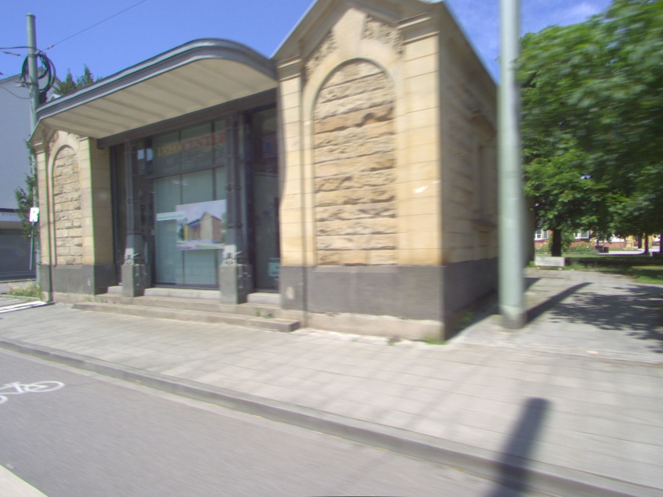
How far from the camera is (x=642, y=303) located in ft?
24.2

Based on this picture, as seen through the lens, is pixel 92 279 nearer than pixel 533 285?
No

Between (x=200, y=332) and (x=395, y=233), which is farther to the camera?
(x=200, y=332)

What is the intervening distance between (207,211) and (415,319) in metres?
5.46

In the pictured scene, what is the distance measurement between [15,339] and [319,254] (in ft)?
17.9

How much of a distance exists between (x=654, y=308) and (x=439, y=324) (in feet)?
14.8

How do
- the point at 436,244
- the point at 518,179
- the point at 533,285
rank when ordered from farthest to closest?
the point at 533,285 → the point at 518,179 → the point at 436,244

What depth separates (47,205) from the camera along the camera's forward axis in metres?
12.0

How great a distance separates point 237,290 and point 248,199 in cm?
183

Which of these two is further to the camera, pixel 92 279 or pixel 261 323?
pixel 92 279

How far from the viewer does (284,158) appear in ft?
23.3

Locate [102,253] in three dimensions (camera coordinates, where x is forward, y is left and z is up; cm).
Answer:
(1082, 586, -12)

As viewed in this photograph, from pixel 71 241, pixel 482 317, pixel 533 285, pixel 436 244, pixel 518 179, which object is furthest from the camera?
pixel 71 241

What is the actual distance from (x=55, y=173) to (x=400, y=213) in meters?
10.8

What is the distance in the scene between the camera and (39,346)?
21.8 feet

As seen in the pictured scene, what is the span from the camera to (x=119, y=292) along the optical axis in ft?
34.7

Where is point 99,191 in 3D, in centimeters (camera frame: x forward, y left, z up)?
(1078, 591, 139)

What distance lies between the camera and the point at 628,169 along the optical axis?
520cm

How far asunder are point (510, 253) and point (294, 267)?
347cm

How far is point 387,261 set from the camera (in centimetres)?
612

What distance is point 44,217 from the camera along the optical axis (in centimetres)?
1214

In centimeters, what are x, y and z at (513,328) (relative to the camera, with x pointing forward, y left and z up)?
(604, -278, -118)

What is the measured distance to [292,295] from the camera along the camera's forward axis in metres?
7.02
